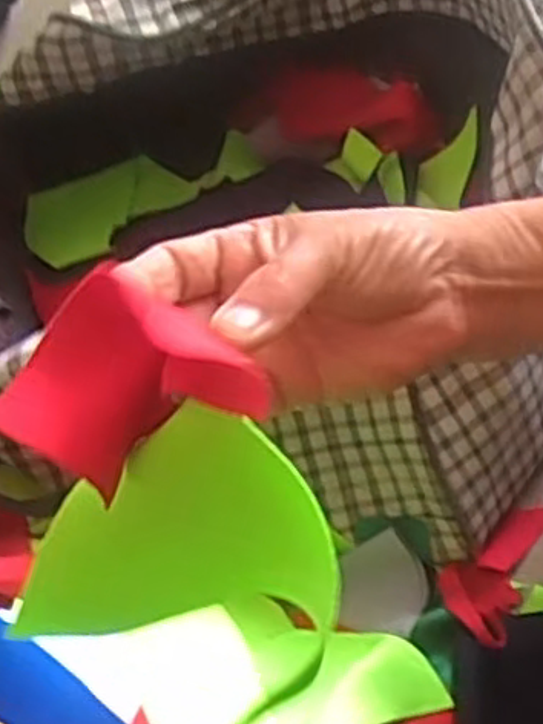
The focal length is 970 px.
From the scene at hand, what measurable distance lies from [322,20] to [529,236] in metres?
0.40

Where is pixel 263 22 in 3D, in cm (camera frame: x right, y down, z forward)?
(-0.2, -23.0, 68.7)

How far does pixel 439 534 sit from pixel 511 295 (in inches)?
11.86

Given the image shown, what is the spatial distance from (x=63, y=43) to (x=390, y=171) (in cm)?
22.7

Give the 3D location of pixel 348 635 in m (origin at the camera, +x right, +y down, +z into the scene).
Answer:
(0.050, 0.174, 0.602)

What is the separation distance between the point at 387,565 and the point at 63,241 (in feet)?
1.24

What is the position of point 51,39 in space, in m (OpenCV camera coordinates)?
(-0.134, -0.200, 0.649)

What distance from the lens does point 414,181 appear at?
2.313 ft

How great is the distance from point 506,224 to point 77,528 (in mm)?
198

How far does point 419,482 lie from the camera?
0.60 meters

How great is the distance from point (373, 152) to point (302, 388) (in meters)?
0.39

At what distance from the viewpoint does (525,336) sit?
0.36 m

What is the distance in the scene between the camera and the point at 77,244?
813 millimetres

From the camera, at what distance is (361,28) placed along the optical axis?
691mm

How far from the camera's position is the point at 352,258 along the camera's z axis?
13.27 inches

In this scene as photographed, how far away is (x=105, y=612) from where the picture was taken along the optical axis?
1.267 feet

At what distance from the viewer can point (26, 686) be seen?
1.388ft

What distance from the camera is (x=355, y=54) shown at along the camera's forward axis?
709mm
